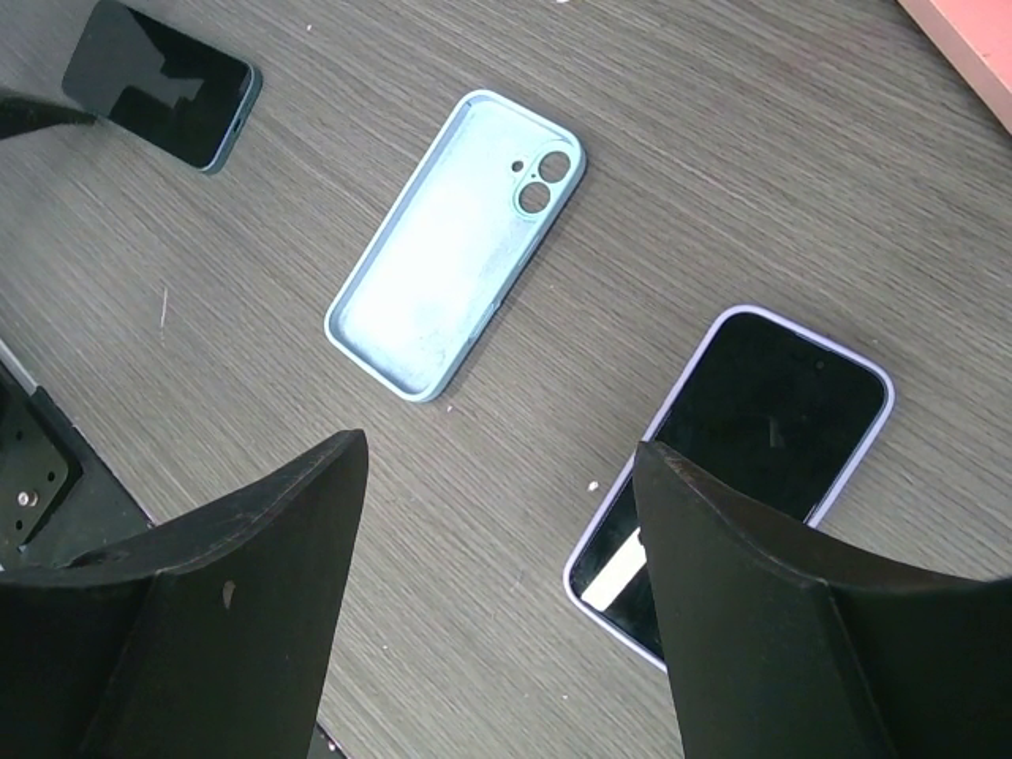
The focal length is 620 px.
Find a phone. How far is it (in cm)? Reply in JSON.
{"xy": [163, 86], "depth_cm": 37.8}
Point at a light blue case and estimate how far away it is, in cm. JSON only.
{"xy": [454, 241], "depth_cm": 31.1}
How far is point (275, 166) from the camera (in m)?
0.35
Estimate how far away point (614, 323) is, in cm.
28.6
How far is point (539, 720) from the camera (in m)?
0.28
